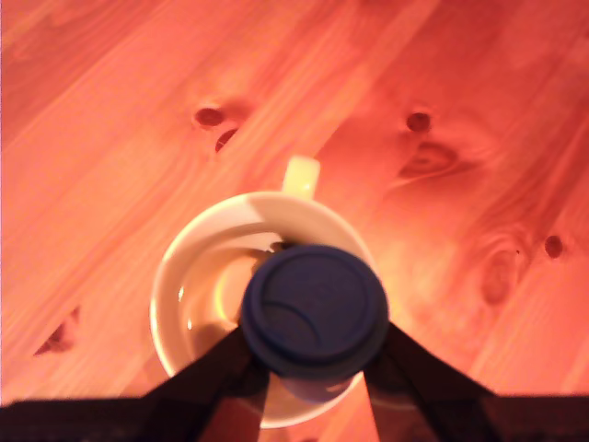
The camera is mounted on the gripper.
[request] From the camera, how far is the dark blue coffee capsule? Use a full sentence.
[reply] Relative to the camera, the dark blue coffee capsule sits at a depth of 3.9 in.
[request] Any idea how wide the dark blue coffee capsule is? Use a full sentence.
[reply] The dark blue coffee capsule is roughly 1.4 in across.
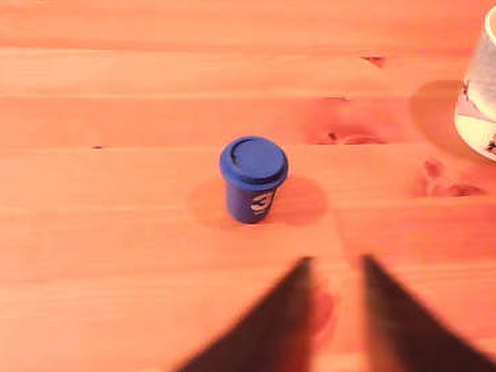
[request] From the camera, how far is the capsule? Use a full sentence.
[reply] Relative to the camera, the capsule sits at a depth of 12.2 in.
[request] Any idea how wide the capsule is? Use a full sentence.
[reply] The capsule is roughly 1.2 in across.
